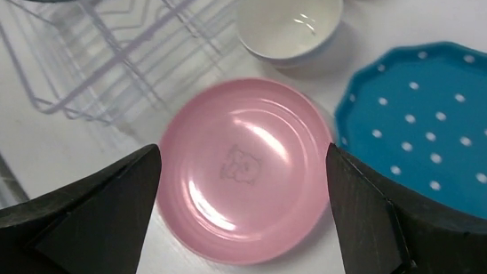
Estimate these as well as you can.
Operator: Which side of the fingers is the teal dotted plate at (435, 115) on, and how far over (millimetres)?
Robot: Right by 188mm.
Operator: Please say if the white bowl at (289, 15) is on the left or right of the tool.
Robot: Right.
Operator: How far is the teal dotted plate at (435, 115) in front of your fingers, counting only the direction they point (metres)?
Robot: ~0.142m.
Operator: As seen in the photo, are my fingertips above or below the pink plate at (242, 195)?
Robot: Above.
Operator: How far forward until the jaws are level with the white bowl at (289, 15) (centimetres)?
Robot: ~27.8cm.
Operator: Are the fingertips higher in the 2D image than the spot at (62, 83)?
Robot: No.
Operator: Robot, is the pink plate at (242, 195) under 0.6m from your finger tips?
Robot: Yes.
